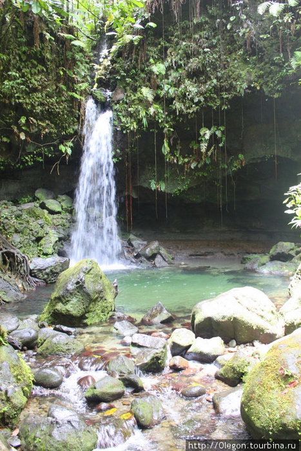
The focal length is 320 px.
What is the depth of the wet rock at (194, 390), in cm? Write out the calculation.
Opposite edges: (180, 393), (206, 390)
Actual size ≈ 28.2 cm
Size in pixels = √((206 − 180)² + (393 − 390)²) = 26 px
Distance = focal length × actual size / size in pixels = 320 × 28.2 / 26 = 347.1 cm
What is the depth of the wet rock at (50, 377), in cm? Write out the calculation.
Opposite edges: (33, 378), (63, 378)
Actual size ≈ 34.0 cm
Size in pixels = 63 − 33 = 30 px
Distance = focal length × actual size / size in pixels = 320 × 34.0 / 30 = 362.7 cm
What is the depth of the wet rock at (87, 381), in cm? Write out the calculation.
Opposite edges: (78, 385), (93, 377)
Actual size ≈ 19.6 cm
Size in pixels = √((93 − 78)² + (385 − 377)²) = 17 px
Distance = focal length × actual size / size in pixels = 320 × 19.6 / 17 = 368.9 cm
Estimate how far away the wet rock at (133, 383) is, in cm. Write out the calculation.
Opposite edges: (120, 376), (144, 390)
Actual size ≈ 31.2 cm
Size in pixels = √((144 − 120)² + (390 − 376)²) = 28 px
Distance = focal length × actual size / size in pixels = 320 × 31.2 / 28 = 356.6 cm
